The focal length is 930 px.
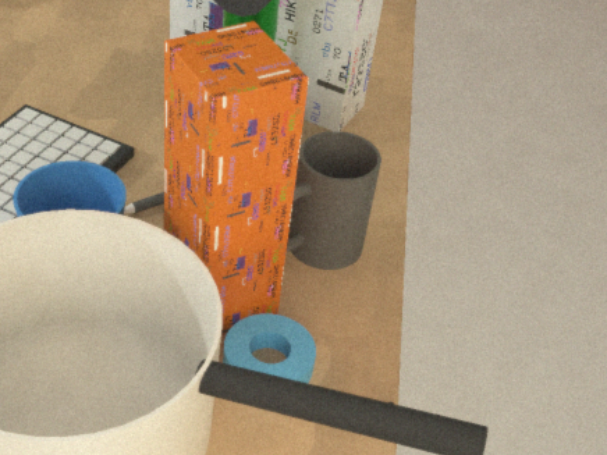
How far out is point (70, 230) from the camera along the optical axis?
664mm

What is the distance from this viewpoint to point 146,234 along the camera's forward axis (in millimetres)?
656

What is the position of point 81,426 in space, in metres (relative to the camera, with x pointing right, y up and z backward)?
(-0.158, -0.142, -0.650)

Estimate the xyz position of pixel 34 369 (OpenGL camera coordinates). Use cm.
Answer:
(-20.2, -10.7, -68.3)

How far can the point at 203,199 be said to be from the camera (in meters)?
0.641

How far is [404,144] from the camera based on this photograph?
3.121 feet

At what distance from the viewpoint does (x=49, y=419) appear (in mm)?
651

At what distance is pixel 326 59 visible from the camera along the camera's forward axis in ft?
2.985

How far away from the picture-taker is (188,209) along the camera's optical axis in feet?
2.210

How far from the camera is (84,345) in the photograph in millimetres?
706

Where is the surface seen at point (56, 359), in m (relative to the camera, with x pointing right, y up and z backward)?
(-0.188, -0.100, -0.692)

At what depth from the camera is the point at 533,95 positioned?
7.995 feet
